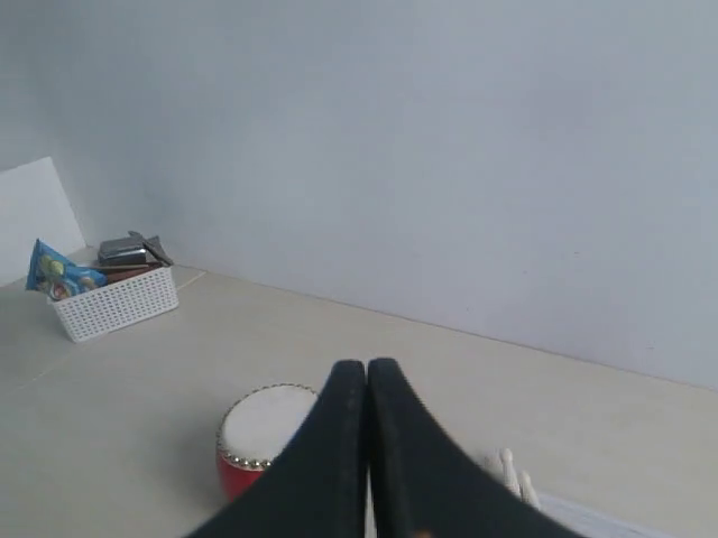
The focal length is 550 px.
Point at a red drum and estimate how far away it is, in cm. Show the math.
Position in the image: (256, 441)
Edges: (218, 472), (294, 384)
Apparent size = √((294 − 218)² + (472 − 384)²) = 116 px
Real size ≈ 12.2 cm
Distance = focal length × real size / apparent size = 550 × 12.2 / 116 = 57.8 cm
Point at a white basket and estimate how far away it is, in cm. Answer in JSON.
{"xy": [113, 296], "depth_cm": 103.3}
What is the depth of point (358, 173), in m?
0.847
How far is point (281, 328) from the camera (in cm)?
97.3
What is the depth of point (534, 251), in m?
0.739
